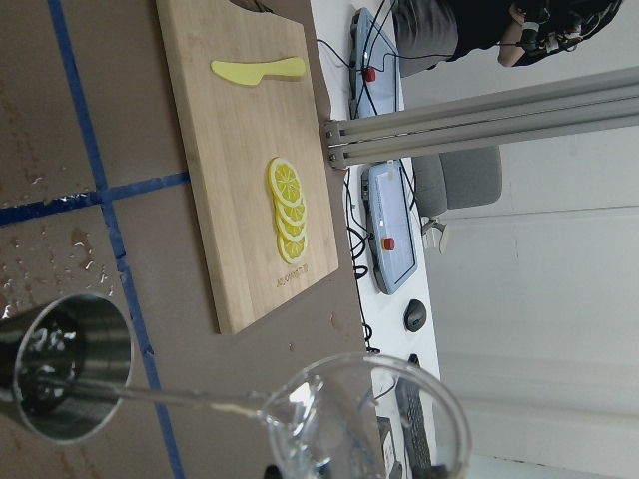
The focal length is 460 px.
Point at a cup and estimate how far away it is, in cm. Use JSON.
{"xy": [67, 339], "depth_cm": 17.4}
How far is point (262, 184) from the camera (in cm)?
50.3
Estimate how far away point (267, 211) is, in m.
0.509
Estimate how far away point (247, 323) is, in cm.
47.0
